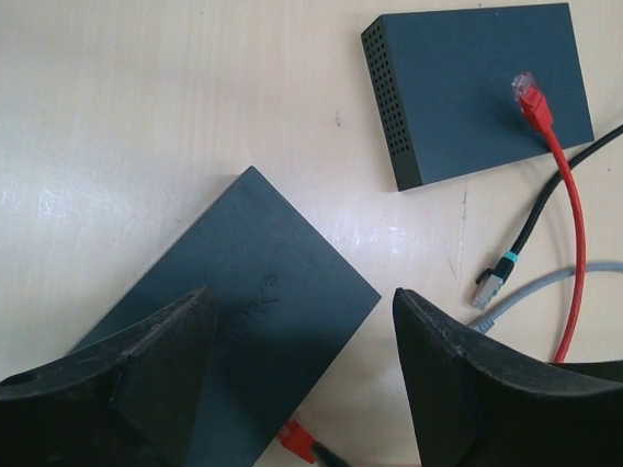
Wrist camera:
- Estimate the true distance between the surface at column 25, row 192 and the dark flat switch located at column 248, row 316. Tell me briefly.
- I get 114 millimeters.
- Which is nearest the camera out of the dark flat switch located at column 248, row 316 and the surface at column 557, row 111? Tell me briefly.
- Pretty sure it's the dark flat switch located at column 248, row 316.
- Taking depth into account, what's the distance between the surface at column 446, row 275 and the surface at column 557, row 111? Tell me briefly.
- Just about 135 millimeters.
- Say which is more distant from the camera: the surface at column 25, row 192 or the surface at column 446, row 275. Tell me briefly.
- the surface at column 446, row 275
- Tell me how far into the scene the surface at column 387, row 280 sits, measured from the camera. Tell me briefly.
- Roughly 259 millimeters from the viewpoint.
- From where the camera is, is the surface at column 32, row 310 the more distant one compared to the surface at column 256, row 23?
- No
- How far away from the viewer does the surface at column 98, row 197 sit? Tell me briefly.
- Looks like 203 millimeters.
